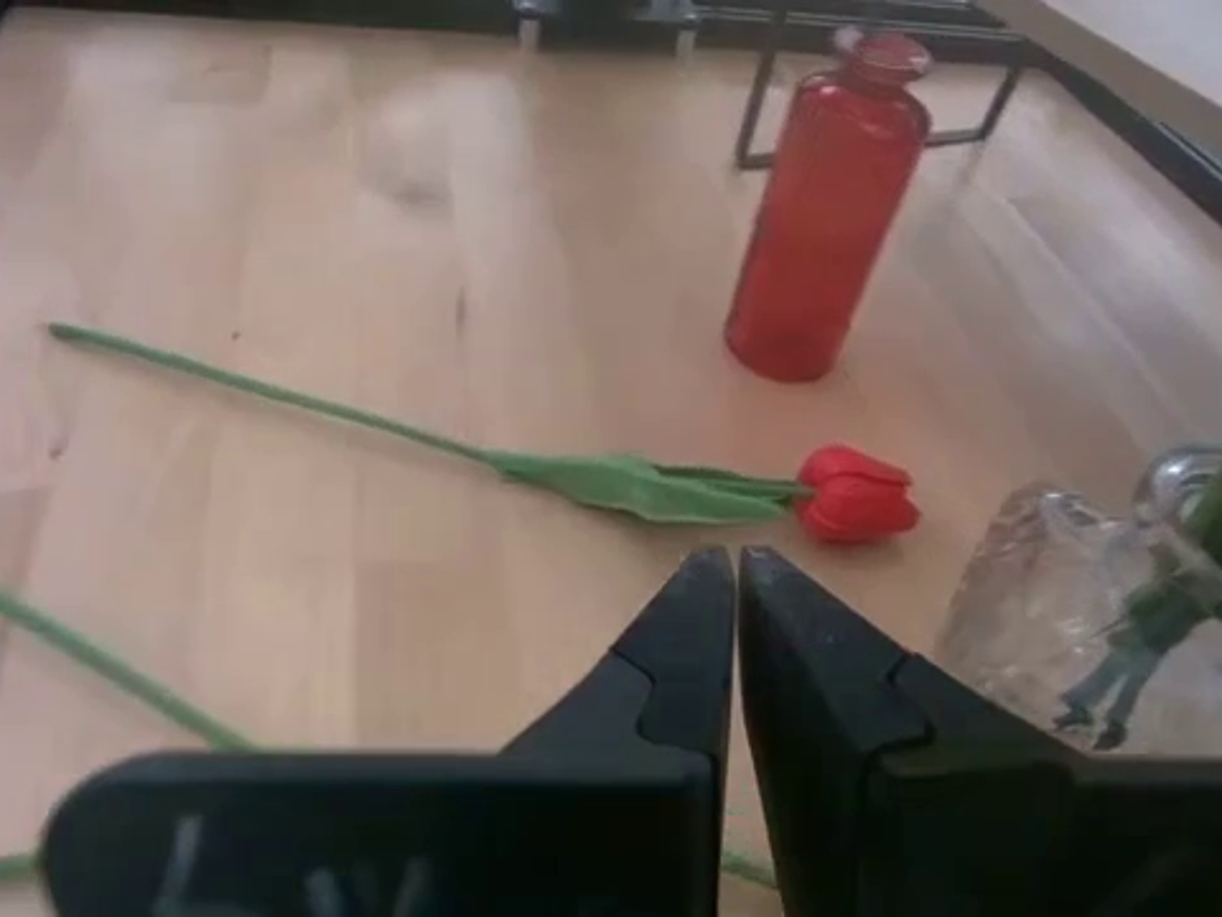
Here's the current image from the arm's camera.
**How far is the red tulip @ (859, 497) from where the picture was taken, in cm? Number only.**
28.9

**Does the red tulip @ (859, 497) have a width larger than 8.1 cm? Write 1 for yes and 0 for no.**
0

